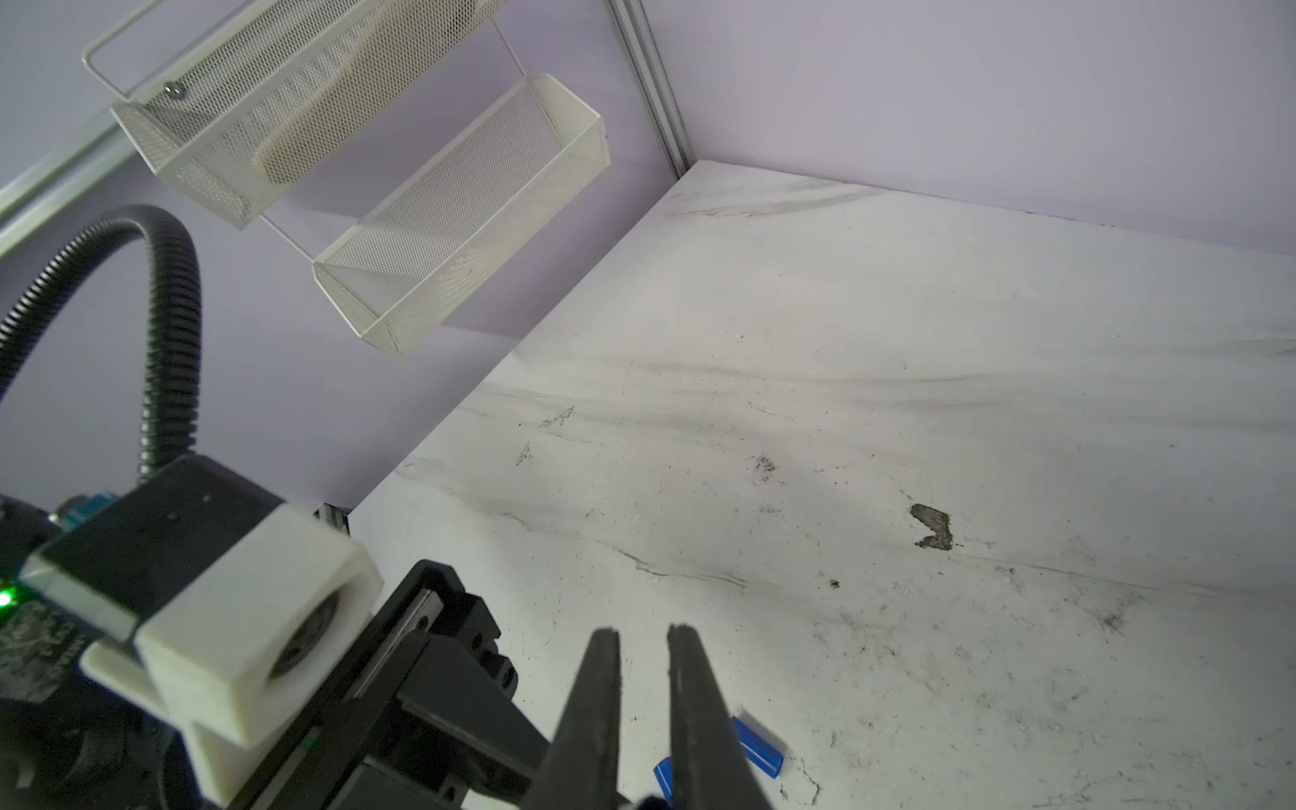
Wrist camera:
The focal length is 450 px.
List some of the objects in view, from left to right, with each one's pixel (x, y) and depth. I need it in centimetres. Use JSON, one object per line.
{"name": "white mesh basket", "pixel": [281, 86], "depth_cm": 33.7}
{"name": "white mesh basket", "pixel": [395, 275], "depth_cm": 53.7}
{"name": "blue plastic object", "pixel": [758, 750], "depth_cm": 27.3}

